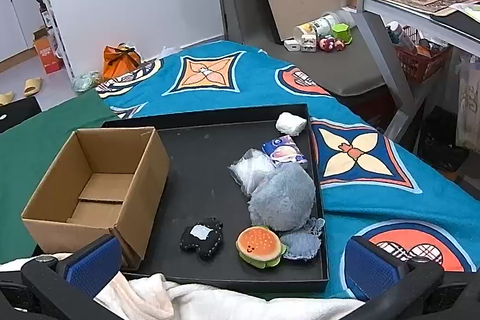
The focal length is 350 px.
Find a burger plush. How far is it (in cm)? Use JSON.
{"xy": [260, 245], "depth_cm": 41.9}
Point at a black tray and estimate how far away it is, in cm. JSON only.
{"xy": [208, 167], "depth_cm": 57.7}
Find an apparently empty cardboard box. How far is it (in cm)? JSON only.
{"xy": [103, 194], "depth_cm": 54.2}
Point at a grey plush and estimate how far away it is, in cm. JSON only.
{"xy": [283, 194], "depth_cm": 42.2}
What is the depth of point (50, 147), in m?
0.705
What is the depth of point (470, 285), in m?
0.068
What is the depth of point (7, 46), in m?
2.344
